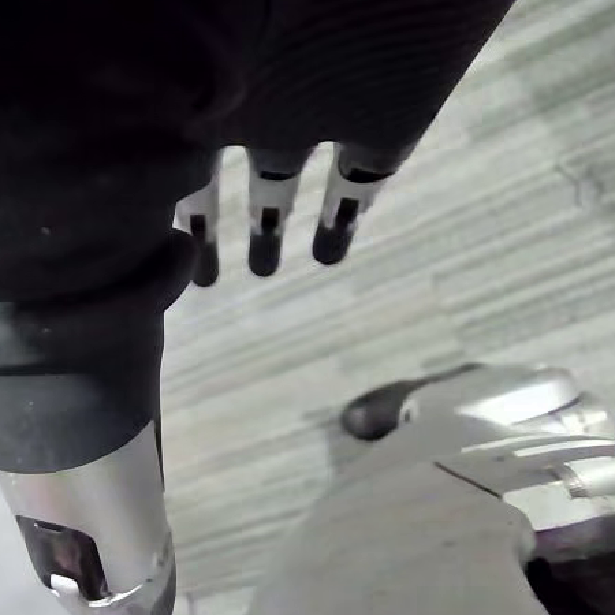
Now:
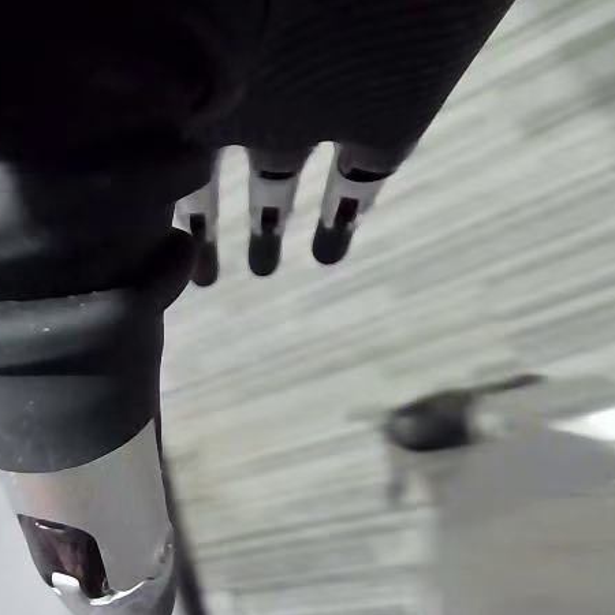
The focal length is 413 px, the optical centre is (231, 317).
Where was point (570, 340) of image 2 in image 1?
[513, 334]
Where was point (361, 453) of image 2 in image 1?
[314, 446]
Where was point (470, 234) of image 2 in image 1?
[422, 231]
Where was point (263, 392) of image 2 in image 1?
[220, 388]
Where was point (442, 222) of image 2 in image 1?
[395, 219]
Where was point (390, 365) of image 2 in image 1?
[346, 359]
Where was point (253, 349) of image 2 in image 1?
[210, 343]
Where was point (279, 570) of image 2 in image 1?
[235, 568]
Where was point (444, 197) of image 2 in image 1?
[398, 195]
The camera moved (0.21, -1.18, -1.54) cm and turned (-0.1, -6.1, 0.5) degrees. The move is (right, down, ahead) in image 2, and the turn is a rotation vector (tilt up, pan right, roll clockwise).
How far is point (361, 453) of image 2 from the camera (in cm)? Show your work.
Match in image 1: (314, 446)
Lens distortion: small
Without the rotation = (314, 446) rotated by (0.1, 6.1, -0.5) degrees = (362, 448)
Shift in y = 448 - 453 = -5 px, too small to triangulate
Depth by eye: about 59.2 cm
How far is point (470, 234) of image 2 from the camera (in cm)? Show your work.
Match in image 1: (422, 231)
Lens distortion: small
Without the rotation = (422, 231) rotated by (0.1, 6.1, -0.5) degrees = (478, 223)
Shift in y = 223 - 234 = -11 px
Pixels from centre = 223 - 317 = -94 px
Depth = (focal length * move down - pixels from centre * move ahead) / shift = (413 * (-1.18) - (-94) * (-1.54)) / (-11) = (-487.34 - 144.76) / (-11) = -632.1 / (-11) = 57.5 cm
